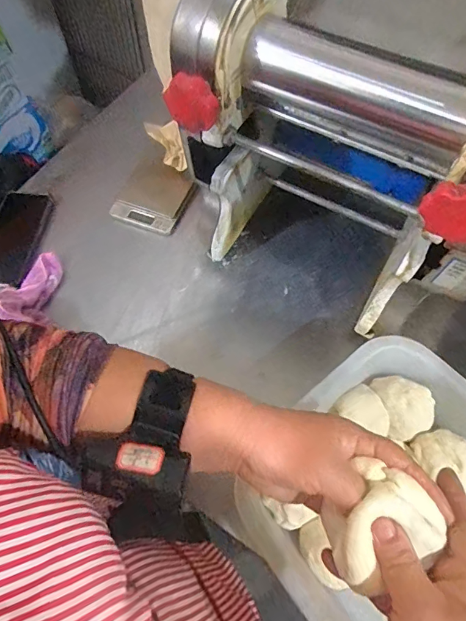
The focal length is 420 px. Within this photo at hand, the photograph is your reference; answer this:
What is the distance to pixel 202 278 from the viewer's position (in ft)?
1.967

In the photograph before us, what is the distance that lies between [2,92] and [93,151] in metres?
0.352

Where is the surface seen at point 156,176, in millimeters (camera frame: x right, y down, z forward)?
(-122, -212, 652)

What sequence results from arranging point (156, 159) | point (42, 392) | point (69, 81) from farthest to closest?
1. point (69, 81)
2. point (156, 159)
3. point (42, 392)

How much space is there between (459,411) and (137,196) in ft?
1.693

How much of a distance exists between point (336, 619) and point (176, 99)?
472 millimetres

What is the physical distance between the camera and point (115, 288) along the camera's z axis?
0.594 metres

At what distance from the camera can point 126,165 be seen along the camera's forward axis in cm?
66.8

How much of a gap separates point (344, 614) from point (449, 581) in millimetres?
216

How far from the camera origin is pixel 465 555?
27.1 centimetres

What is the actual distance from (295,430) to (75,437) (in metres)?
0.152

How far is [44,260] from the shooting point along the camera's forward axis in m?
0.589

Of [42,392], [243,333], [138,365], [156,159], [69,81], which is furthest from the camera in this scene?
[69,81]

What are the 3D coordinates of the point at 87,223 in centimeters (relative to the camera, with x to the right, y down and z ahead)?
(-22.9, -13.7, 64.9)

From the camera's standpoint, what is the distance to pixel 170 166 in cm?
65.5

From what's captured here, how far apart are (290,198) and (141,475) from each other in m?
0.504

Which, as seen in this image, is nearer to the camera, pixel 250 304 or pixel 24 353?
pixel 24 353

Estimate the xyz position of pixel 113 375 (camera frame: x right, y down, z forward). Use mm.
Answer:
(-86, 47, 303)

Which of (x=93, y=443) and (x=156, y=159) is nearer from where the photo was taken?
(x=93, y=443)

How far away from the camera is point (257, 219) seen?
2.116 feet

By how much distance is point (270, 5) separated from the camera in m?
0.324

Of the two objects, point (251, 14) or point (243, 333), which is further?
point (243, 333)

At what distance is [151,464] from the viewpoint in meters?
0.274
